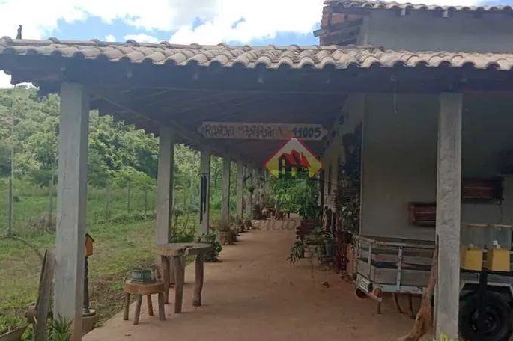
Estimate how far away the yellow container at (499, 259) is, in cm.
514.8
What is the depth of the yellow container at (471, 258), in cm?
518.4
